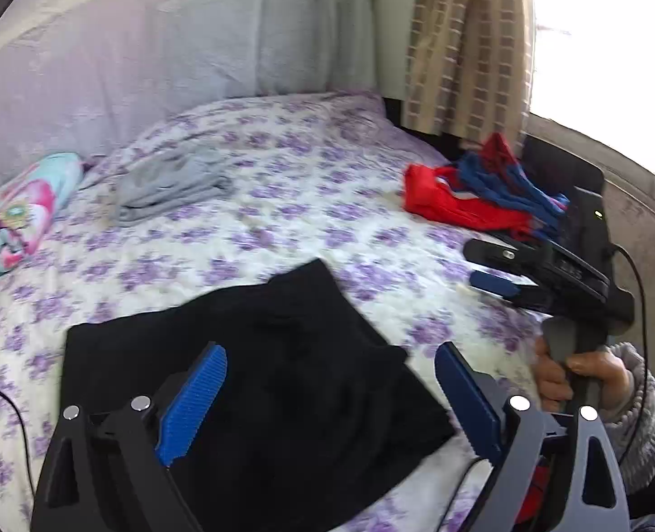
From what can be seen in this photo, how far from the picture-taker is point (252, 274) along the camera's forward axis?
0.30m

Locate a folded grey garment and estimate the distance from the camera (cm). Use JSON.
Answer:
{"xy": [170, 191], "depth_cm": 42.6}

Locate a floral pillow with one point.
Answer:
(16,213)

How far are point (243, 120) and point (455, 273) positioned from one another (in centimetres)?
65.5

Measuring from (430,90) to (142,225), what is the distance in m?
0.71

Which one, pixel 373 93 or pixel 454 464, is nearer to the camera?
pixel 454 464

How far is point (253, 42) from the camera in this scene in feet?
1.95

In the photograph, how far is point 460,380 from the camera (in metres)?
0.08

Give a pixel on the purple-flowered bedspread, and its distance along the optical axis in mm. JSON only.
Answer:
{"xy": [288, 209], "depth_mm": 433}

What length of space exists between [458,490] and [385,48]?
1158mm

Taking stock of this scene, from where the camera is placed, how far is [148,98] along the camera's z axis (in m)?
0.56

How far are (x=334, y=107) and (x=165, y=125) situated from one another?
49.5 cm

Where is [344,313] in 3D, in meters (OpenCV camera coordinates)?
(0.013, 0.038, 0.222)

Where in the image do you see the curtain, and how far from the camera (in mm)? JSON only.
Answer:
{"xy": [464, 50], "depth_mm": 541}

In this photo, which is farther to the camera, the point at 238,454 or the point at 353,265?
the point at 353,265

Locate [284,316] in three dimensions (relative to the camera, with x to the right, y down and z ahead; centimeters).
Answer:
(-3.2, 3.8, 20.5)

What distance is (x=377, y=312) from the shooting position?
0.26 metres

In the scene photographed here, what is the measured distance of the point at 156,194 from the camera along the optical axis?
41.1 centimetres

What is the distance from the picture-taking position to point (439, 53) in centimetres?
50.6

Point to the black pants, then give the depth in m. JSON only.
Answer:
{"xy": [261, 381], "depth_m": 0.165}

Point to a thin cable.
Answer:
[16, 410]

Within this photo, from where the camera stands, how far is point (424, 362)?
0.21 meters

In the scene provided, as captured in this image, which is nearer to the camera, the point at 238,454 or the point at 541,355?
the point at 238,454
